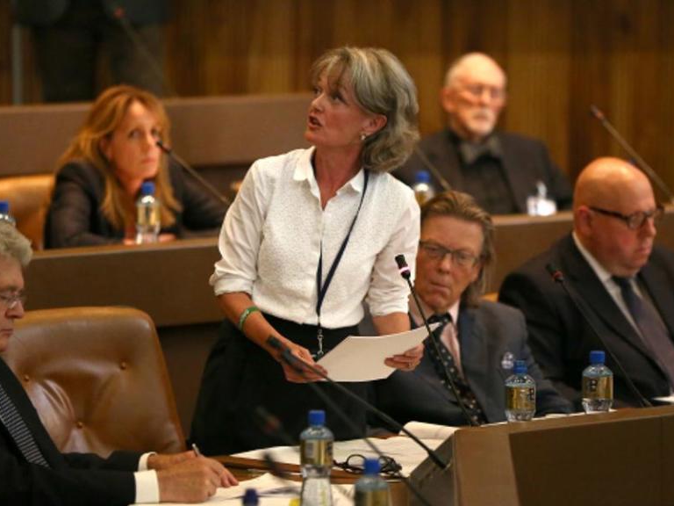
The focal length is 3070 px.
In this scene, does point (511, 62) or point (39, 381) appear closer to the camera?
point (39, 381)

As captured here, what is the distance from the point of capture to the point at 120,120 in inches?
418

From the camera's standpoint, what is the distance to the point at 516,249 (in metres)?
9.76

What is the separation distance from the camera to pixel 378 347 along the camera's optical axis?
6101mm

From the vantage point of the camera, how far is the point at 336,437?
261 inches

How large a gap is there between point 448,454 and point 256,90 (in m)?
10.4

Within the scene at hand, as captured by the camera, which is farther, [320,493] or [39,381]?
[39,381]

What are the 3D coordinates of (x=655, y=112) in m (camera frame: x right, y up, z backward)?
(1.63, 0.72, -15.71)

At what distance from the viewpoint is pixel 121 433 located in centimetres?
670

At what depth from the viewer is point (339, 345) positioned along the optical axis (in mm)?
5906

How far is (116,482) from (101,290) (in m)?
3.05

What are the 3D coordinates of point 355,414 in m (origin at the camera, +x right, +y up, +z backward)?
(0.04, -0.36, -6.84)

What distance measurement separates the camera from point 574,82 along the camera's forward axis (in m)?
16.0

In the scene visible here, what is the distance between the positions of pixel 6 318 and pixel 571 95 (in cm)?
1065

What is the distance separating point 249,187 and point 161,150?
4.07 meters

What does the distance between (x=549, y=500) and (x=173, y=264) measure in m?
3.57

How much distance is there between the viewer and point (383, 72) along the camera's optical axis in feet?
22.1

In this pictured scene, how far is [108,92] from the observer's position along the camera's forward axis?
1088 cm

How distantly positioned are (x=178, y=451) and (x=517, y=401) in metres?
0.77

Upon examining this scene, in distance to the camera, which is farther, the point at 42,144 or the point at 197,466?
the point at 42,144

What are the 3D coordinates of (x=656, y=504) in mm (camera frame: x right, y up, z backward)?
(560, -441, -5385)

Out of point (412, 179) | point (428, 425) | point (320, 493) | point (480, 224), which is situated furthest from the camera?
point (412, 179)

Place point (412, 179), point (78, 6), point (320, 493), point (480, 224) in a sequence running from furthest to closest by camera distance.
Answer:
1. point (78, 6)
2. point (412, 179)
3. point (480, 224)
4. point (320, 493)
